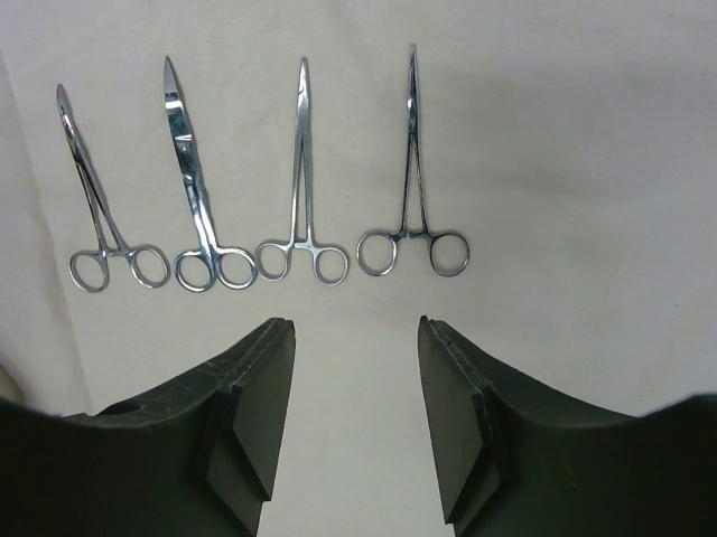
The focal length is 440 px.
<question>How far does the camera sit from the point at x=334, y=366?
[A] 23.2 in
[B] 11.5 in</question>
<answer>[B] 11.5 in</answer>
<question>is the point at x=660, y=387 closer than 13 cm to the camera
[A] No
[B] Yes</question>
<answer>[A] No</answer>
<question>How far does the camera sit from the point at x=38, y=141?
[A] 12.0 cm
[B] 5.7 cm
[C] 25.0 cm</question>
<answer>[C] 25.0 cm</answer>
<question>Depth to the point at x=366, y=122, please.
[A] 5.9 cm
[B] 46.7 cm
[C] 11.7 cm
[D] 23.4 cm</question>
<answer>[D] 23.4 cm</answer>
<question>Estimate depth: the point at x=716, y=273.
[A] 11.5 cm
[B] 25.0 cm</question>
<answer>[B] 25.0 cm</answer>
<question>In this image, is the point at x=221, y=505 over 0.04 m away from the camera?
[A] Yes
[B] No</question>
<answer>[A] Yes</answer>
